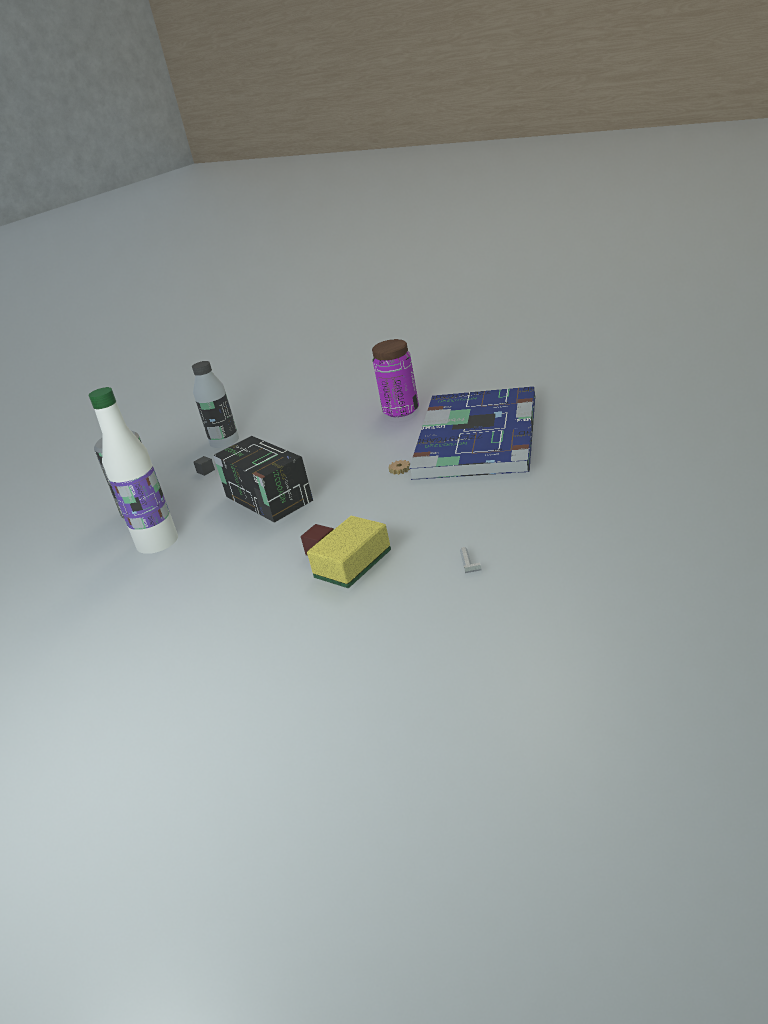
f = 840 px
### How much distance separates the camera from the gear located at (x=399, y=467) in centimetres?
122.8

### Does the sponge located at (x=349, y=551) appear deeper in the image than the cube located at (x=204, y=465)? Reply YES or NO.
NO

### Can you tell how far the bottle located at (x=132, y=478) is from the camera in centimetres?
110.1

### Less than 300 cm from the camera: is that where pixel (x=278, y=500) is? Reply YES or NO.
YES

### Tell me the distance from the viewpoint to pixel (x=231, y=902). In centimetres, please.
66.7

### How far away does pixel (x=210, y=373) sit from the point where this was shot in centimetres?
137.3

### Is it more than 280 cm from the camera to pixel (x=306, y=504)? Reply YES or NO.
NO

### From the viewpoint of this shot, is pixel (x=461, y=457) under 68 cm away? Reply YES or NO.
NO

